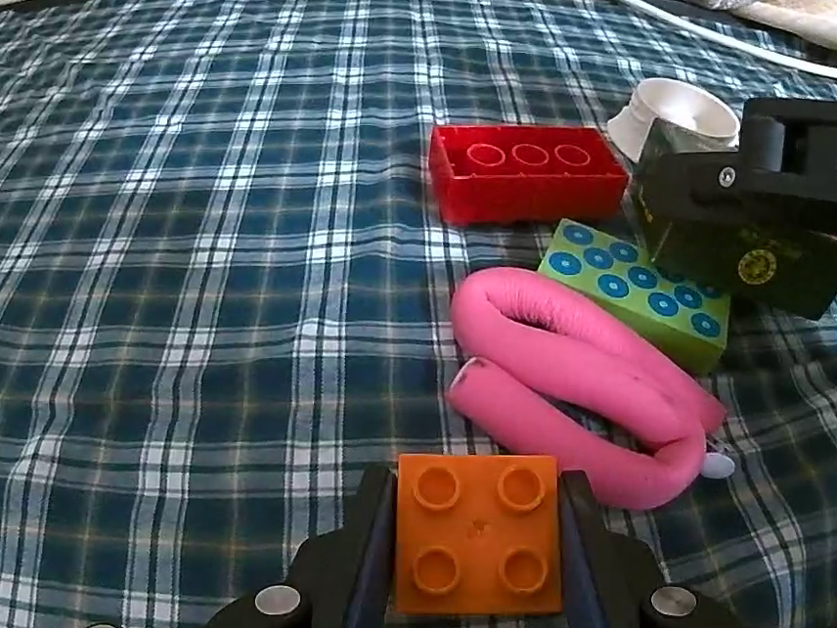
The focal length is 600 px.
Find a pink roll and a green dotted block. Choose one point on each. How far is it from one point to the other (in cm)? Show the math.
Pink roll: pixel (531, 338), depth ≈ 15.4 cm
Green dotted block: pixel (683, 316), depth ≈ 17.0 cm
Gap across the image ≈ 4.8 cm
Depth gap = 17.0 - 15.4 = 1.6 cm
Straight-line distance = √(gap across the image² + depth gap²) = √(4.8² + 1.6²) = 5.1 cm
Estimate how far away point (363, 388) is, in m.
0.16
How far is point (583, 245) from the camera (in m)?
0.18
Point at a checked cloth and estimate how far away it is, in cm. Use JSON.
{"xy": [65, 307], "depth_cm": 15.9}
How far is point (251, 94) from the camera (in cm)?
24.4
